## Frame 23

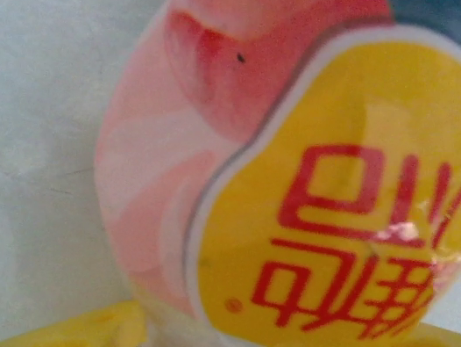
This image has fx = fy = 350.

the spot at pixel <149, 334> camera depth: 0.086 m
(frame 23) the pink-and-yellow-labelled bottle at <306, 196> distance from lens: 0.050 m
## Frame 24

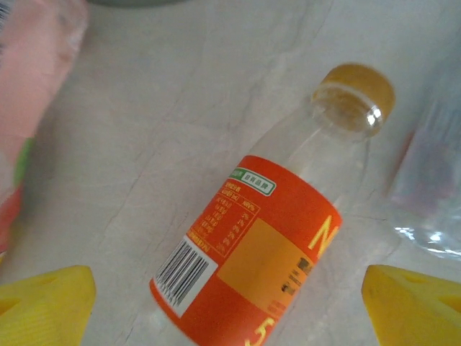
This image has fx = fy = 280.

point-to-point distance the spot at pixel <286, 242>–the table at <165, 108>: 0.110 m
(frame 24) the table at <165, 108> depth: 0.173 m
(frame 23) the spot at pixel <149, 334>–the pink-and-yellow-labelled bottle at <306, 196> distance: 0.061 m
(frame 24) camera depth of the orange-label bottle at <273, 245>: 0.111 m
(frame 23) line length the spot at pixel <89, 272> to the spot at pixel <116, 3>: 0.070 m
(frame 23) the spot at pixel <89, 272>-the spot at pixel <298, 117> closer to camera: The spot at pixel <298, 117>
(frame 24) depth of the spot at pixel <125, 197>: 0.168 m
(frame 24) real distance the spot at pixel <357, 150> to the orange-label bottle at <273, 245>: 0.102 m
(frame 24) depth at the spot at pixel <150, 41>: 0.176 m
